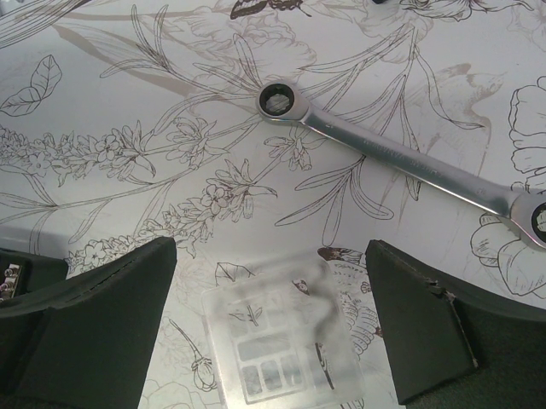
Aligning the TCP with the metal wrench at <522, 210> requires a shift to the right.
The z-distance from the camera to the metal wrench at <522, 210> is 211 millimeters.
